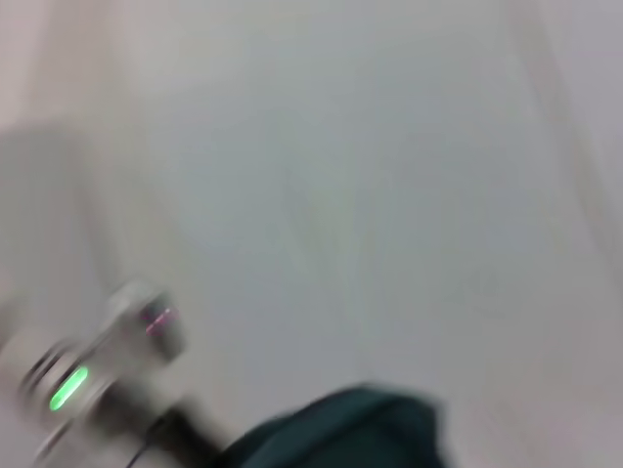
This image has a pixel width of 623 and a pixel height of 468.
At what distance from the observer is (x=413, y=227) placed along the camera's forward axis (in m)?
0.672

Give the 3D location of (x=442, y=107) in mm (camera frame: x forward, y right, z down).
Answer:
(618, 130, -126)

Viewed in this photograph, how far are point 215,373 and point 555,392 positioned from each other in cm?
63.1

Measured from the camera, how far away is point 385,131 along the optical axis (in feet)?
2.222

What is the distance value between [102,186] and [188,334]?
0.399 metres

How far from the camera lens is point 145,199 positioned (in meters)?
1.147

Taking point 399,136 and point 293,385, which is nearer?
point 399,136

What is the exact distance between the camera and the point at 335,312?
795 mm

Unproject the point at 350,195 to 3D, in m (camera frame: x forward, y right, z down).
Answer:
(0.733, 0.046, -0.046)

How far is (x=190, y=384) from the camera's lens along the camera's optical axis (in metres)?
1.167

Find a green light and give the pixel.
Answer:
(69, 385)

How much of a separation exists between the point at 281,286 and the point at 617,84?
0.507 metres

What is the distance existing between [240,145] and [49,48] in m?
0.734

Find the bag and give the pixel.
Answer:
(342, 443)

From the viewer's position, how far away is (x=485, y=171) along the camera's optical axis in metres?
0.596

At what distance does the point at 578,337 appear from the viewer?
56.3 centimetres

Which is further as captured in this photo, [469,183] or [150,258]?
[150,258]

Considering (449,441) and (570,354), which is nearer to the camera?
(570,354)

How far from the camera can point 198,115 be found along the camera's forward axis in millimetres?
945
